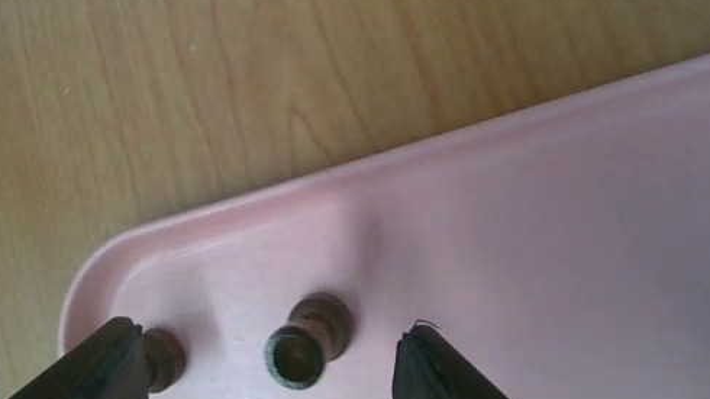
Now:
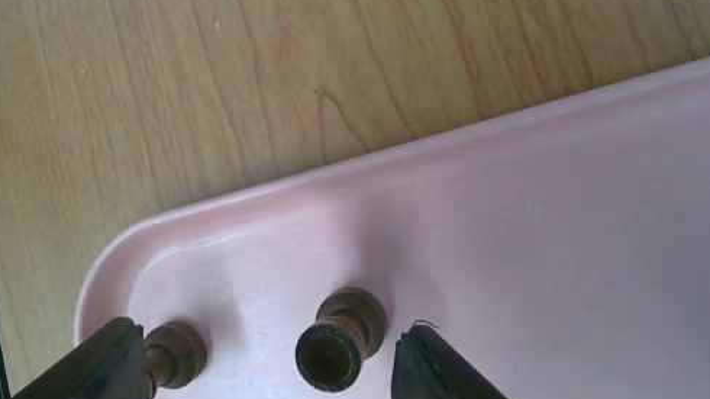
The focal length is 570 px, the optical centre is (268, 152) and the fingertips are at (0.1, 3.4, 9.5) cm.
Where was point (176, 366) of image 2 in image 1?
[155, 371]
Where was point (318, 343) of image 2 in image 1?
[287, 344]
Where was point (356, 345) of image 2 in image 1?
[321, 346]
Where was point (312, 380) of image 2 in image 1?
[282, 381]
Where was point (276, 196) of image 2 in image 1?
[249, 207]
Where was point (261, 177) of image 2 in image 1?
[235, 190]
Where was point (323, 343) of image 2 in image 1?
[292, 344]
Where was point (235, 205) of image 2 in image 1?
[213, 216]
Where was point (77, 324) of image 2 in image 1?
[62, 333]
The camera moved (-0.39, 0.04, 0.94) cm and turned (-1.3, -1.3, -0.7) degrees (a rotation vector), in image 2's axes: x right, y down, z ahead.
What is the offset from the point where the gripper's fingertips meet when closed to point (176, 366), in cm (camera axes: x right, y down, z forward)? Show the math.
Match in image 1: (155, 371)
Lens distortion: small
Corrected for the turn = (155, 371) rotated by (1.3, 1.3, 0.7) degrees = (167, 354)
Disparity in y = 354 − 366 = -12 px
Pixels from centre = 354 − 152 = 202 px
Depth = (focal length × move down − pixels from centre × move ahead) ÷ disparity = (570 × 0.04 − 202 × 0.94) ÷ (-12) = (22.8 − 189.88) ÷ (-12) = -167.08 ÷ (-12) = 13.9 cm
Right of the camera = (x − centre x) × depth ÷ focal length = (176 − 268) × 13.9 ÷ 570 = -2.2 cm
Down from the camera = (y − centre y) × depth ÷ focal length = (366 − 152) × 13.9 ÷ 570 = 5.2 cm
Offset = (right, down, depth) − fingertips = (-2.2, 5.2, 13.9) − (0.1, 3.4, 9.5) = (-2.3, 1.8, 4.4) cm
Between the fingers? no
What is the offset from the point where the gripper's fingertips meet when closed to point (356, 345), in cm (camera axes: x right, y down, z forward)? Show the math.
Match in image 1: (321, 346)
Lens distortion: small
Corrected for the turn = (321, 346) rotated by (1.3, 1.3, 0.7) degrees = (331, 333)
Disparity in x = 331 − 356 = -25 px
Pixels from centre = 331 − 268 = 63 px
Depth = (focal length × move right − pixels from centre × move ahead) ÷ disparity = (570 × (-0.39) − 63 × 0.94) ÷ (-25) = (-222.3 − 59.22) ÷ (-25) = -281.52 ÷ (-25) = 11.3 cm
Right of the camera = (x − centre x) × depth ÷ focal length = (356 − 268) × 11.3 ÷ 570 = 1.7 cm
Down from the camera = (y − centre y) × depth ÷ focal length = (345 − 152) × 11.3 ÷ 570 = 3.8 cm
Offset = (right, down, depth) − fingertips = (1.7, 3.8, 11.3) − (0.1, 3.4, 9.5) = (1.6, 0.4, 1.8) cm
Between the fingers? maybe
